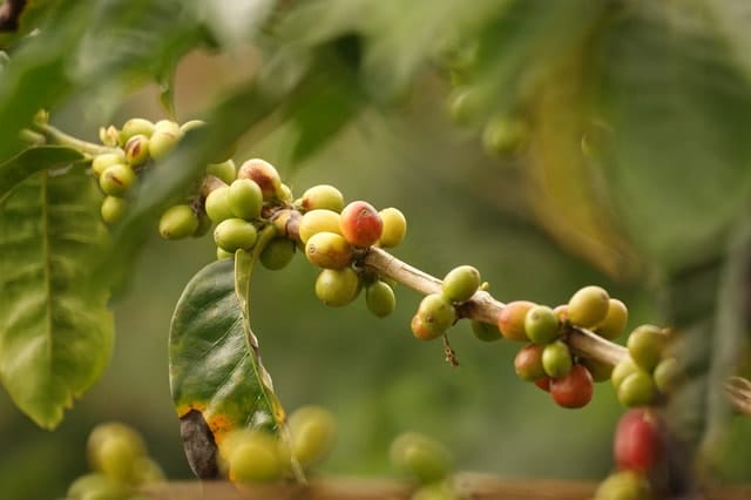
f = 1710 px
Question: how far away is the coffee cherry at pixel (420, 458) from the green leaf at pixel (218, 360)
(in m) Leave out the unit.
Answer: 0.128

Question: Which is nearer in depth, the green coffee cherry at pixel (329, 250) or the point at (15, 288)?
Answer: green coffee cherry at pixel (329, 250)

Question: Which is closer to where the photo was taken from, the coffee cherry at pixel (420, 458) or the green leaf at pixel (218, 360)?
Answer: coffee cherry

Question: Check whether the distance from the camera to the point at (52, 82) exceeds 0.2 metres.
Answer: Yes.

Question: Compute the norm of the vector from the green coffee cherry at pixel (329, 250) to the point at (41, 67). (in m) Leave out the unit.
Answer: 0.120

